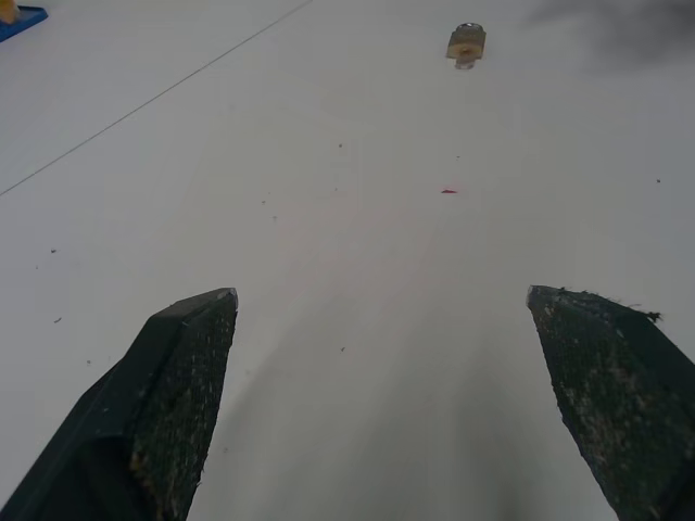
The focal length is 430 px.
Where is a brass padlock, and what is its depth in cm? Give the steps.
Pixel: (467, 42)
Edge pixels: (462, 68), (470, 23)
Size in the image = sqrt((470 - 462)^2 + (68 - 23)^2) = 46 px
True size ≈ 3.2 cm
Depth = focal length * true size / size in the image = 430 * 3.2 / 46 = 29.9 cm
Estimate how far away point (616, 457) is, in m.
0.07
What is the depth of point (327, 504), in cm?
12.0
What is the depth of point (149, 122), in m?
0.28
